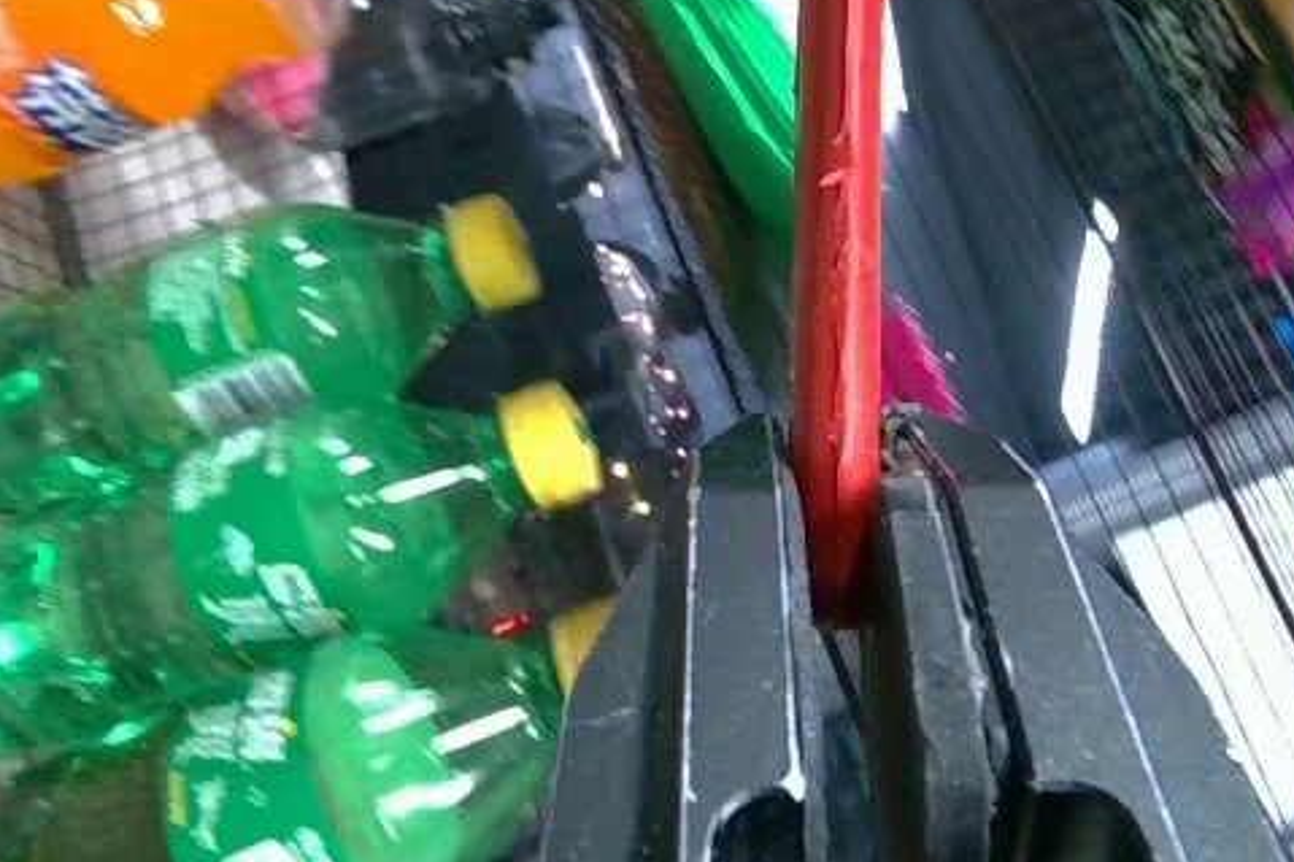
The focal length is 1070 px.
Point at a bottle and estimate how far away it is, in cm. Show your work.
Location: (312, 525)
Edges: (213, 444), (293, 647)
Apparent size = √((293 - 213)² + (647 - 444)²) = 218 px
Real size ≈ 5.6 cm
Distance = focal length × real size / apparent size = 1070 × 5.6 / 218 = 27.5 cm
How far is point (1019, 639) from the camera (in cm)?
6.6
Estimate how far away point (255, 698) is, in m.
0.239
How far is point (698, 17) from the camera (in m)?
0.156
